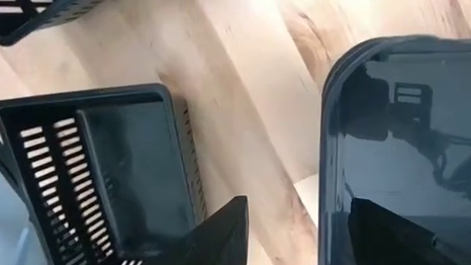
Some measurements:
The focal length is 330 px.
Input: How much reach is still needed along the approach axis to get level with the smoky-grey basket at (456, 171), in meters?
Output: 0.092 m
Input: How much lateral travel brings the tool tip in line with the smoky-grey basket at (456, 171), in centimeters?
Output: Right 10.6 cm
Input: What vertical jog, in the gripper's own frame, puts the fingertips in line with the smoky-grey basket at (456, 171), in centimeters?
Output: Down 2.8 cm
